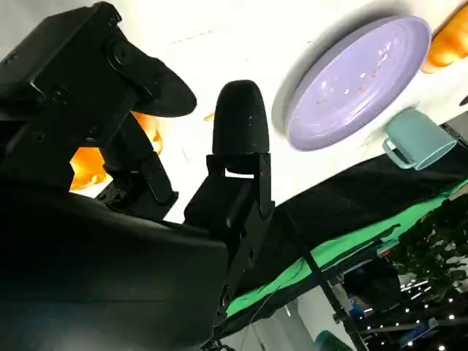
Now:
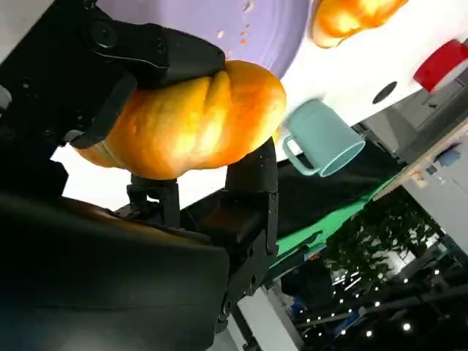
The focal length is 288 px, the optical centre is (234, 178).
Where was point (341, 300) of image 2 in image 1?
[406, 310]
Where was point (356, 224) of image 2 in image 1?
[427, 226]
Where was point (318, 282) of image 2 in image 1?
[385, 284]
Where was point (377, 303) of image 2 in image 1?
[451, 316]
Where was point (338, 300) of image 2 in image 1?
[404, 309]
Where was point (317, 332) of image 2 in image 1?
[380, 341]
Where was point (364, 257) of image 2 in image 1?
[436, 262]
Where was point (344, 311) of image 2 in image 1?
[412, 321]
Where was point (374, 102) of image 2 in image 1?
[460, 105]
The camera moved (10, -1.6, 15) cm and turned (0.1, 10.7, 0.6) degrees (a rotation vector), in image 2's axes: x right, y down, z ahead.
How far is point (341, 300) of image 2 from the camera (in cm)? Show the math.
Same point in image 1: (406, 310)
Lens distortion: small
Corrected for the turn = (406, 310) rotated by (-0.1, -10.7, -0.6) degrees = (341, 298)
Parallax in y = 298 - 300 = -2 px, too small to triangulate
Depth by eye ~ 577.6 cm
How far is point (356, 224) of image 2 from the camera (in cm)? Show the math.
Same point in image 1: (427, 226)
Lens distortion: small
Corrected for the turn = (427, 226) rotated by (-0.1, -10.7, -0.6) degrees = (357, 220)
Parallax in y = 220 - 224 = -4 px, too small to triangulate
Depth by eye ~ 364.6 cm
